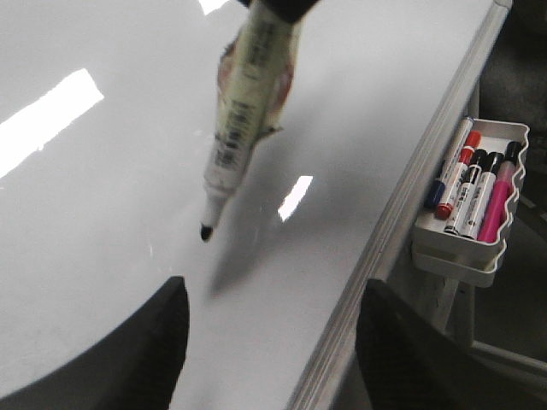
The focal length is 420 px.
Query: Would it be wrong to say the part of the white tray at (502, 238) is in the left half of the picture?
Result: yes
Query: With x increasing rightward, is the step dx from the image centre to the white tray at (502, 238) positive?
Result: yes
